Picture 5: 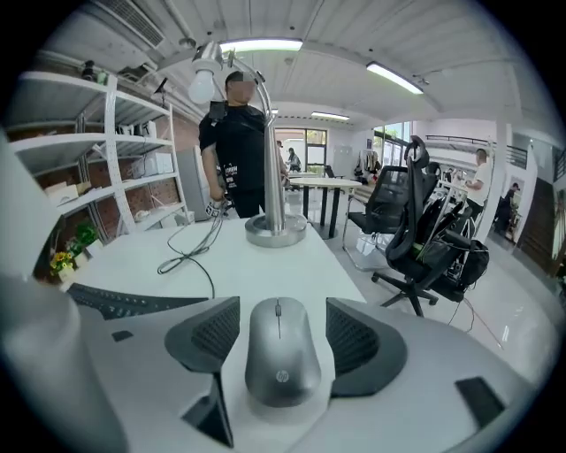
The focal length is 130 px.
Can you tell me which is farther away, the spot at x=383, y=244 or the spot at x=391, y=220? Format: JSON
{"result": "spot at x=383, y=244"}
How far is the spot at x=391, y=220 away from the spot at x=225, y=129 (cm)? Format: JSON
{"result_cm": 150.6}
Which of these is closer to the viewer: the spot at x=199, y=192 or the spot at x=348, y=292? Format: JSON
{"result": "spot at x=348, y=292"}
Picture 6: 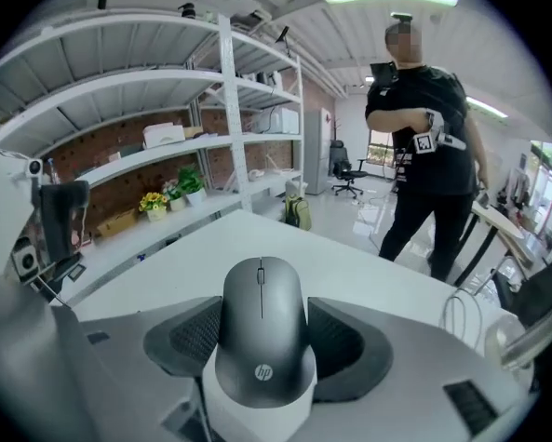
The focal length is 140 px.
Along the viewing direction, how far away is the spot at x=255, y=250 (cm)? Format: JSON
{"result_cm": 27.8}
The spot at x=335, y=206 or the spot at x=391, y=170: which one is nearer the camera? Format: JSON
{"result": "spot at x=335, y=206"}
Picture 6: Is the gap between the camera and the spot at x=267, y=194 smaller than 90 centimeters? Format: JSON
{"result": false}
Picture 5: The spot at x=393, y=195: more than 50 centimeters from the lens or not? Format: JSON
{"result": true}
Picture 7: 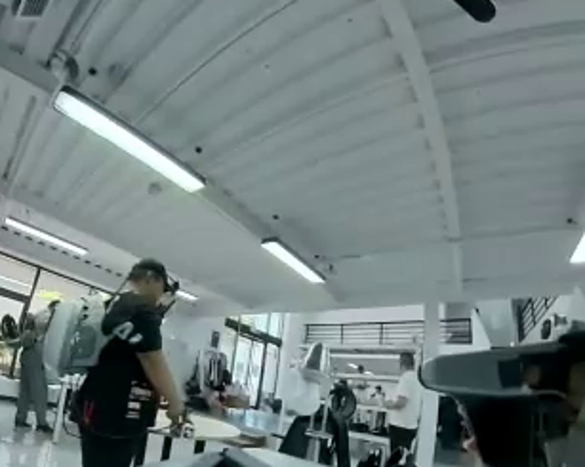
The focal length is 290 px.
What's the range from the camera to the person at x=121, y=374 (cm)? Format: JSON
{"result_cm": 96.2}
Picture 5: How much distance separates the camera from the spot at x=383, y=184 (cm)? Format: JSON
{"result_cm": 81.8}
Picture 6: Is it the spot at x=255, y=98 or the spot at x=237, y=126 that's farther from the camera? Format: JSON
{"result": "spot at x=255, y=98"}
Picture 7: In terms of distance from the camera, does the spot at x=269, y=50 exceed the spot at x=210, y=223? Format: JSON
{"result": false}
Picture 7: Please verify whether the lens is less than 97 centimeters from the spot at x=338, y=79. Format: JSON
{"result": false}
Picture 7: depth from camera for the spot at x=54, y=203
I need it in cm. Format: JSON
{"result_cm": 292.6}
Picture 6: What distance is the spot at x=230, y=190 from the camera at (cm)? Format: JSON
{"result_cm": 117.8}
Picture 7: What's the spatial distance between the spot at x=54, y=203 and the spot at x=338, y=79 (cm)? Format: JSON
{"result_cm": 344.6}
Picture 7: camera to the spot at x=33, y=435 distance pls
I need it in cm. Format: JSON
{"result_cm": 179.0}
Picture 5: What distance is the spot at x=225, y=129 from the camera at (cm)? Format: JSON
{"result_cm": 70.7}
